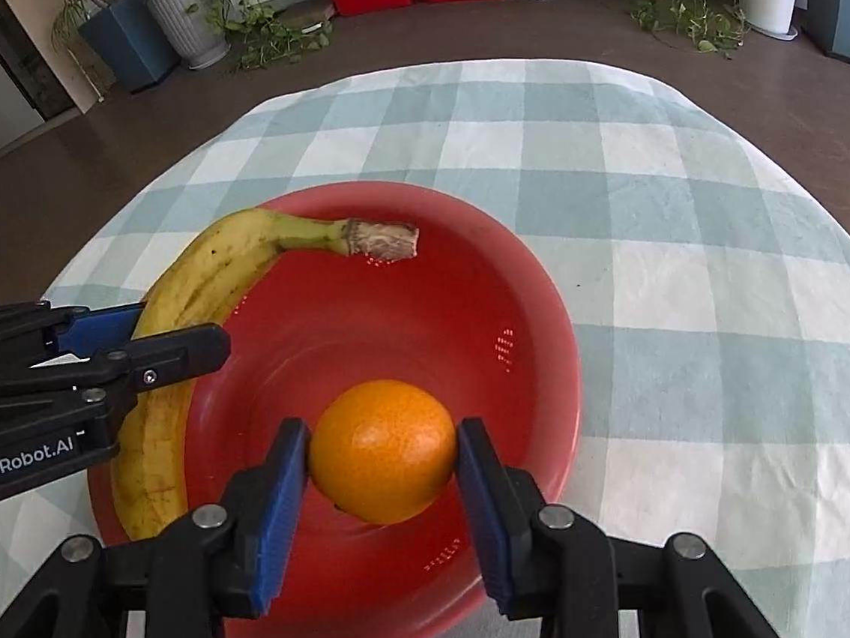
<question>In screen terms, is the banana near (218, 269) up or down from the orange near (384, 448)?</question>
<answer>Up.</answer>
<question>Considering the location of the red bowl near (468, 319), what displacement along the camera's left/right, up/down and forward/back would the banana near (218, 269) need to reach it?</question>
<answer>Right 97 mm, then down 19 mm, then forward 24 mm.</answer>
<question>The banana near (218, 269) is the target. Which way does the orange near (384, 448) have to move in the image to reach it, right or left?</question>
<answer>Left.</answer>
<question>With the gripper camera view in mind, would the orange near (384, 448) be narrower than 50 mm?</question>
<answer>Yes.</answer>
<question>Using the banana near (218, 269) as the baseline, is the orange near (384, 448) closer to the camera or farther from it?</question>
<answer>Closer.</answer>
